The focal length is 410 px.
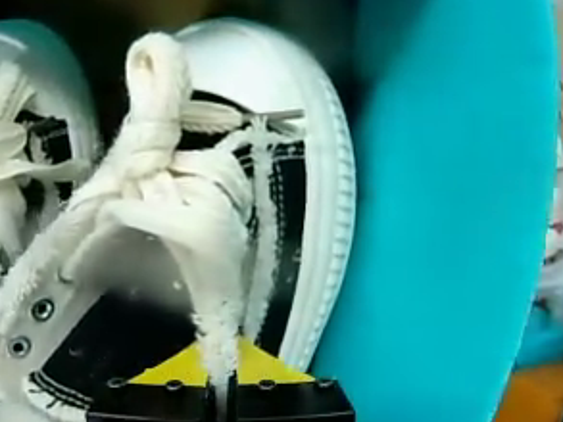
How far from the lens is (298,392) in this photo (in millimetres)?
87

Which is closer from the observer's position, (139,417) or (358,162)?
(139,417)

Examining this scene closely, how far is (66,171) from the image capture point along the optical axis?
163 millimetres

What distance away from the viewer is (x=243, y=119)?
13.3 cm

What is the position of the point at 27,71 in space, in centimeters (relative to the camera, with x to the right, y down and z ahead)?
(-10.8, -6.1, 14.3)

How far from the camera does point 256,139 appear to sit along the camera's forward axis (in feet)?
0.43

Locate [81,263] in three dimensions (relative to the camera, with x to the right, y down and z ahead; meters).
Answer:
(-0.063, 0.017, 0.116)

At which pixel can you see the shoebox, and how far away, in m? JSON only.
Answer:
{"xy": [435, 125], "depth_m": 0.140}

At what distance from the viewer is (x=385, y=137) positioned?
17.5 cm

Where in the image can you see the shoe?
[187, 223]

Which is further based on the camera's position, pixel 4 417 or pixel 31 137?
pixel 4 417

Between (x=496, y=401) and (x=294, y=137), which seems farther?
(x=294, y=137)

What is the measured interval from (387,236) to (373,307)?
0.03 metres

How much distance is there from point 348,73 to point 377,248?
0.330 feet

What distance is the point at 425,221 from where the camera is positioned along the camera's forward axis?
0.474 feet

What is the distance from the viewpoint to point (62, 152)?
6.47 inches

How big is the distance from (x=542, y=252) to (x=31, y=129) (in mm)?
190

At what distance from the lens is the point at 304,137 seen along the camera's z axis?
0.13 meters

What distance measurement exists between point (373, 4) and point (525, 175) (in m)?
0.13
